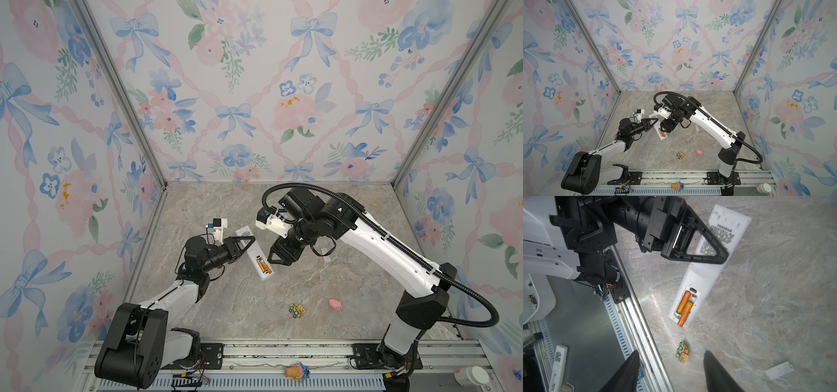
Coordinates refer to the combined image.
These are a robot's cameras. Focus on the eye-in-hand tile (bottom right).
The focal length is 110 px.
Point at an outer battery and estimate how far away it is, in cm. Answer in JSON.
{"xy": [685, 314], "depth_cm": 19.1}
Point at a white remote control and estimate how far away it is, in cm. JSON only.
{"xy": [706, 270], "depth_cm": 16.4}
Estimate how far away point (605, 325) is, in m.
0.434
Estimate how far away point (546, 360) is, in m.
0.503
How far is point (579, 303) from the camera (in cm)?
47.0
